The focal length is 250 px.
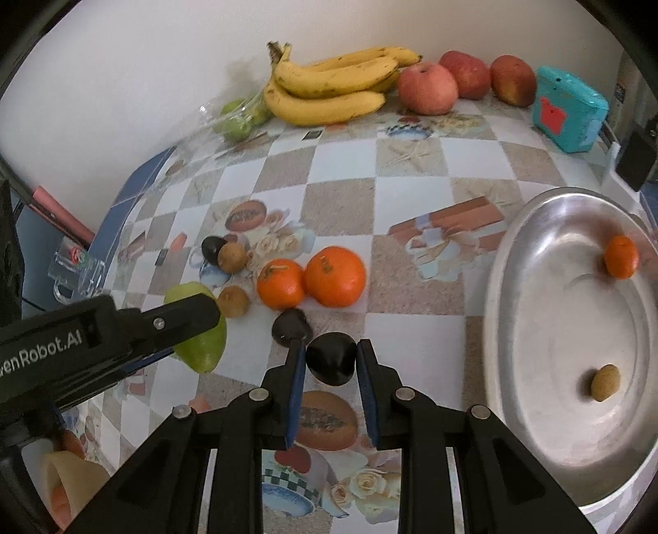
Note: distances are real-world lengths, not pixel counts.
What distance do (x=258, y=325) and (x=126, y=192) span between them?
2.007 feet

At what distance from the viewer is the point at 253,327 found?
188 millimetres

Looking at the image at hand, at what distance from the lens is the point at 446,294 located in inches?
6.03

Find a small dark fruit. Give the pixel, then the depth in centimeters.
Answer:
[331, 358], 11.4 centimeters

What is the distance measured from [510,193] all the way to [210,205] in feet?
1.042

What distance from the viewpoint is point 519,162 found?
170mm

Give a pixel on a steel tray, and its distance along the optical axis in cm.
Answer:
(517, 287), 13.1 cm

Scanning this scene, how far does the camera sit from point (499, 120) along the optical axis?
0.200 m

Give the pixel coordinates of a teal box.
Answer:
[569, 109]

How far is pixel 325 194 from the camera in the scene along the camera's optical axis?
218 mm

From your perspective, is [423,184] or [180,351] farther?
[423,184]

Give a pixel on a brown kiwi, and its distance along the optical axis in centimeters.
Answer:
[233,301], 17.9 centimeters

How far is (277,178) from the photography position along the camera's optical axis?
0.821 feet

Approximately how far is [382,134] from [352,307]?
19.0 centimetres

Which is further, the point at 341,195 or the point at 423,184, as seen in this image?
the point at 341,195

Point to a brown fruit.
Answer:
(605, 382)

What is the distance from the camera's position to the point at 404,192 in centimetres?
19.4

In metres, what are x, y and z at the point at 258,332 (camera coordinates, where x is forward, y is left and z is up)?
(0.184, 0.053, -0.038)

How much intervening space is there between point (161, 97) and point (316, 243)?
533 mm

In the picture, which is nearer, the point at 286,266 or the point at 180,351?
the point at 180,351

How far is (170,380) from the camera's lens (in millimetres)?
192

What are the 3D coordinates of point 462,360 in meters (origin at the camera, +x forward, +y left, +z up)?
(0.133, -0.082, -0.048)
